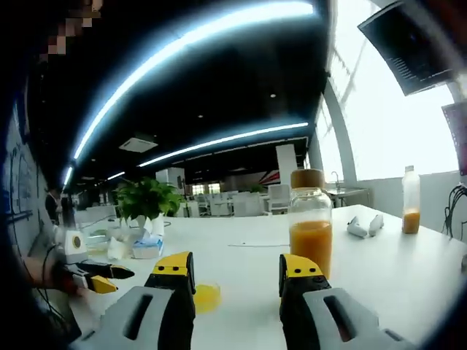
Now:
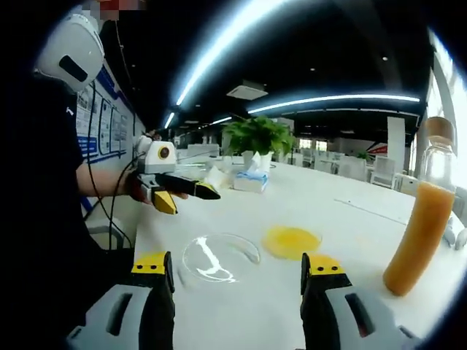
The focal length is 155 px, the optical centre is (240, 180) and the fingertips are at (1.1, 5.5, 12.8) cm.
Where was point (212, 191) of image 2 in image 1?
[126, 270]
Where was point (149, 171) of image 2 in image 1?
[71, 261]
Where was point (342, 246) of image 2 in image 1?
[241, 288]
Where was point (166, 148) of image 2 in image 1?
[77, 237]
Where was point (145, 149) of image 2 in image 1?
[61, 239]
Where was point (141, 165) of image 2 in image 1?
[61, 255]
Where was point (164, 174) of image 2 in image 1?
[82, 263]
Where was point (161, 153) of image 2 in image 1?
[75, 242]
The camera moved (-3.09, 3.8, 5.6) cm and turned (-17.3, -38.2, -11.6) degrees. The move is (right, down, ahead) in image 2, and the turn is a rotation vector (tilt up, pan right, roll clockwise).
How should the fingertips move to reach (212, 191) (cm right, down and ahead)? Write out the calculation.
Same point in image 1: (126, 270)
Lens distortion: too large to triangulate
Estimated depth ~ 28.2 cm
Right of the camera = (x - centre x) * depth / focal length = (212 - 240) * 28.2 / 155 = -5.1 cm
Down from the camera = (y - centre y) * depth / focal length = (191 - 180) * 28.2 / 155 = 2.0 cm
From the fingertips = (right, down, depth) - fingertips = (-5.1, 2.0, 28.2) - (1.1, 5.5, 12.8) = (-6.2, -3.5, 15.4) cm
Between the fingers? no
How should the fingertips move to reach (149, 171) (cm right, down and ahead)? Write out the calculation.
Same point in image 1: (71, 261)
Lens distortion: too large to triangulate
Estimated depth ~ 25.7 cm
Right of the camera ~ -17.2 cm
Down from the camera ~ -1.7 cm
From the fingertips = (right, down, depth) - fingertips = (-17.2, -1.7, 25.7) - (1.1, 5.5, 12.8) = (-18.3, -7.2, 12.9) cm
Between the fingers? no
